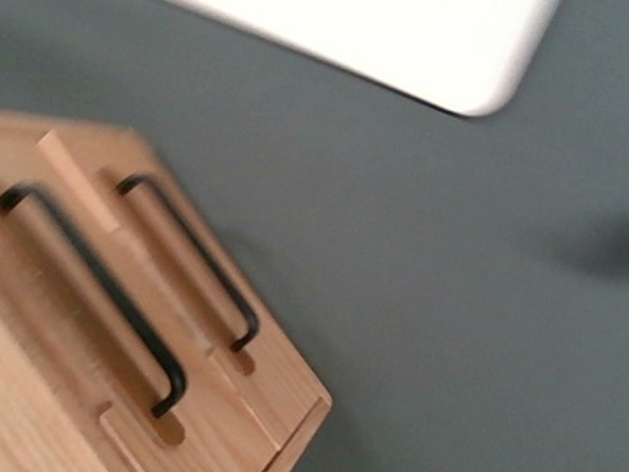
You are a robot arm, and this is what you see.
The real-world distance between the spot at pixel (275, 435) and the spot at pixel (310, 134) is approximately 28.1 cm.
Of the spot at pixel (307, 59) and the spot at pixel (4, 166), the one farther from the camera is the spot at pixel (307, 59).
The distance between the lens and the spot at pixel (326, 367) is 65.8 cm.
